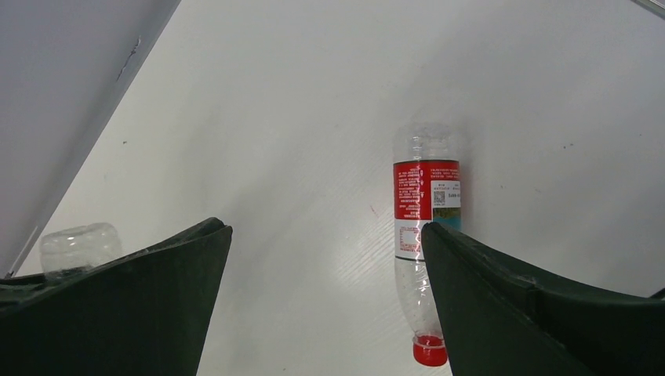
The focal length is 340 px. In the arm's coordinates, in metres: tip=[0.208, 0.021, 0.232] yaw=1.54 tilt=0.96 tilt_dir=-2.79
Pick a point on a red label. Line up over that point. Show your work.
Red label: pixel (414, 174)
Spot straight below the gripper: (414, 206)
Offset right in the image ≈ -0.001 m
Offset up in the image ≈ 0.029 m
Image right, in the arm's axes = (cos(yaw), sin(yaw)) = (cos(1.54), sin(1.54)) = (0.031, 1.000)
Image up, in the arm's axes = (-sin(yaw), cos(yaw)) = (-1.000, 0.031)
Move = offset right × image right + offset up × image up = -0.001 × (0.031, 1.000) + 0.029 × (-1.000, 0.031) = (-0.029, 0.000) m
Goal = tip + move = (0.208, 0.021) + (-0.029, 0.000) = (0.179, 0.021) m
Length of the move = √((-0.029)² + 0.000²) = 0.029 m
Lined up before the move (within 0.02 m)? 0.029 ≥ 0.02, so no
